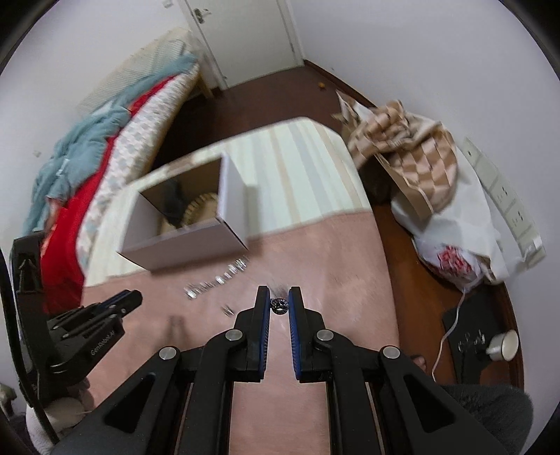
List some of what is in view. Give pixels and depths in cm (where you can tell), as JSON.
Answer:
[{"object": "white plastic bag", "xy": [452, 238], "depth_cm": 45.0}, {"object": "checkered bag", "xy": [413, 140], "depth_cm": 52.7}, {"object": "chain necklace", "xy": [279, 305]}, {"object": "cup", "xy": [504, 347]}]

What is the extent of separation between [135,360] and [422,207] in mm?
709

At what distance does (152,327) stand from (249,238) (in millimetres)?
195

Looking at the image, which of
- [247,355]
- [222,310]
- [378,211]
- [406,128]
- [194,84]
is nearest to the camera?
[247,355]

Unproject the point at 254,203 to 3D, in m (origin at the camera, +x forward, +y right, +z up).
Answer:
(0.312, -0.035, 0.051)

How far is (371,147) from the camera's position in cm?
53.8

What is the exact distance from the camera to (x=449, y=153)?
44.8 centimetres

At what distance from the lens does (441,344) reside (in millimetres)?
454

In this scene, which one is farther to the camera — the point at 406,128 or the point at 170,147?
the point at 170,147

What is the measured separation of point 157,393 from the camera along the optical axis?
0.042m

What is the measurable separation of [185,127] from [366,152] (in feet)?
5.468

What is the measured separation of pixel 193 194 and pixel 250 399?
0.308 meters

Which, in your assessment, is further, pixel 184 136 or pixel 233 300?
pixel 184 136

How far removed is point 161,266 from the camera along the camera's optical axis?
29.2cm

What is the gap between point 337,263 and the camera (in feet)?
0.775

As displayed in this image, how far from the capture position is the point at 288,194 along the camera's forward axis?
0.303m

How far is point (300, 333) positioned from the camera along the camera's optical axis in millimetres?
77

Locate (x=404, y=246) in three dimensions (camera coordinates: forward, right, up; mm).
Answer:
(647, 431, -30)
